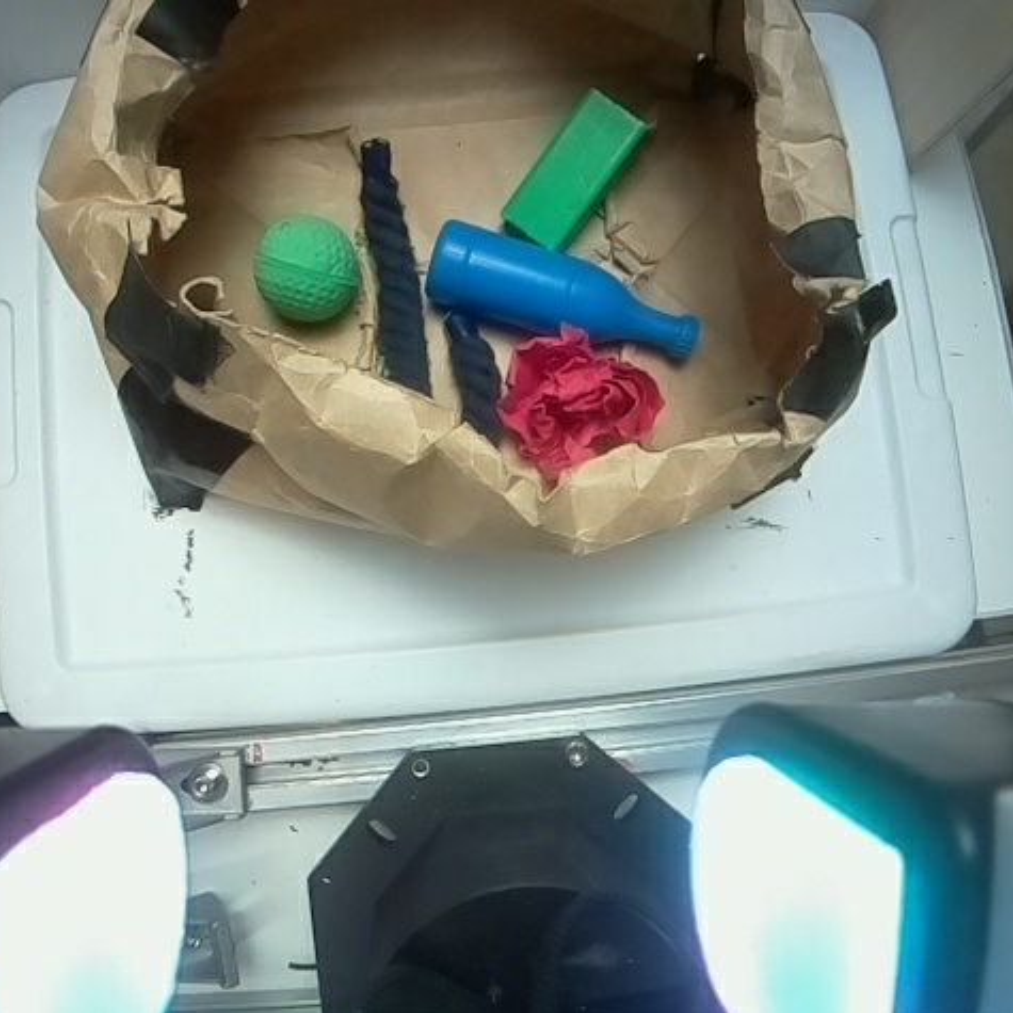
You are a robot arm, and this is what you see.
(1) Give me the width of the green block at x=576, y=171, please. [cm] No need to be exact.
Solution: 3
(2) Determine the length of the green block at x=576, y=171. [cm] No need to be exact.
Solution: 6
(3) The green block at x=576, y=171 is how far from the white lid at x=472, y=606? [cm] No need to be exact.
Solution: 18
